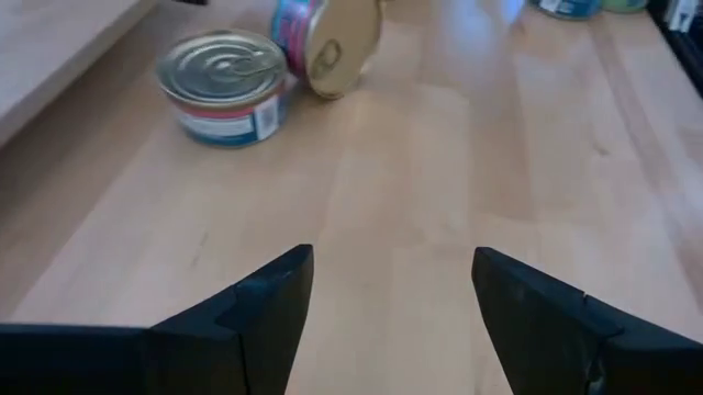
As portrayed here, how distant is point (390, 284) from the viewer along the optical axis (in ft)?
0.647

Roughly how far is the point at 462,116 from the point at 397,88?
5.9 centimetres

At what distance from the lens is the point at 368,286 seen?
195 mm

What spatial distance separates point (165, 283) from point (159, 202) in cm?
5.4

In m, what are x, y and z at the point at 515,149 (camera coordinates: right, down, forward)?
(0.122, -0.040, 0.267)

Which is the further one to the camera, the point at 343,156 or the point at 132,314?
the point at 343,156

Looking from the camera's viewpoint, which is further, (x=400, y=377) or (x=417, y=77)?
(x=417, y=77)

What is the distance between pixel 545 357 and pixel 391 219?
154 mm

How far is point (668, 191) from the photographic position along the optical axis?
255 millimetres

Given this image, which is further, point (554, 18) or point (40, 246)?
point (554, 18)

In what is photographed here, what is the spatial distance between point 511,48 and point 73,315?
399 mm

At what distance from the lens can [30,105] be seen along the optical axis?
0.651ft

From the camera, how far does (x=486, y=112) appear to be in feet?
0.946

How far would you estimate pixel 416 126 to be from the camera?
0.893 feet

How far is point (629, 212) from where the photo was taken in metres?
0.241

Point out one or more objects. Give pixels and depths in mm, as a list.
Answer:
- gold lid [333,44]: 254 mm
- silver-grey lid [223,85]: 226 mm

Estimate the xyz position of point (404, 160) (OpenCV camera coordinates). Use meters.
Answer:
(0.036, -0.029, 0.251)

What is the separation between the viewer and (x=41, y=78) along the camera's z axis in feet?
0.673
